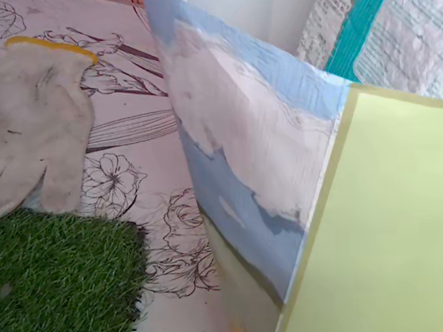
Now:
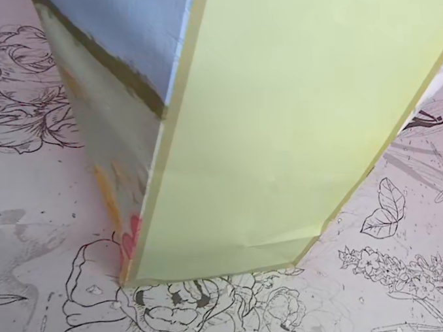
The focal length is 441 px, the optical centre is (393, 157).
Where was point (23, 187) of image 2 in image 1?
[181, 327]
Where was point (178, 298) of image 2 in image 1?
out of view
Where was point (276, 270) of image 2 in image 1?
out of view
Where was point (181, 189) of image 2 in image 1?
out of view
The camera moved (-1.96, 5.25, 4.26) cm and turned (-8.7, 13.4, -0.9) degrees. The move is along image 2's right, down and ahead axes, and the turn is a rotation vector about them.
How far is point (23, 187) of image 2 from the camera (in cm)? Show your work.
Same point in image 1: (181, 327)
Lens distortion: small, but non-square pixels can throw off triangulation
Depth ≈ 26.1 cm
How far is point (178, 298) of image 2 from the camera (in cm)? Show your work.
Same point in image 1: out of view, so can't triangulate
Depth ≈ 27.3 cm
